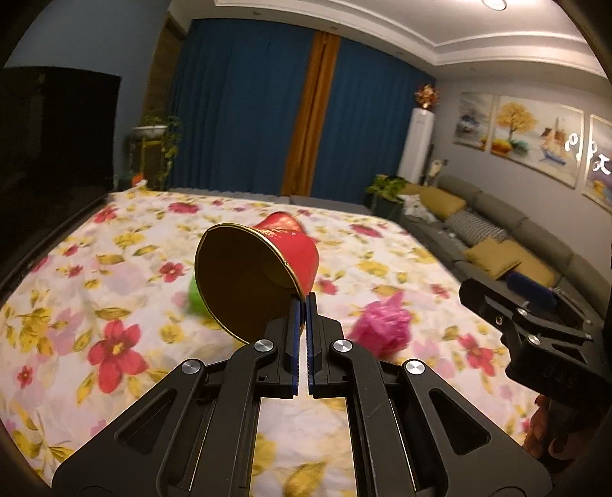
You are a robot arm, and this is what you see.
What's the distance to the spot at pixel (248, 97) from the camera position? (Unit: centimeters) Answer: 239 cm
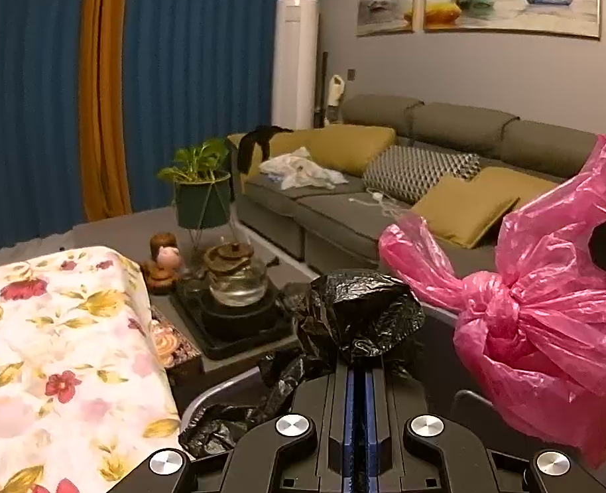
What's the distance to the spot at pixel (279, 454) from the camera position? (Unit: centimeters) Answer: 7 cm
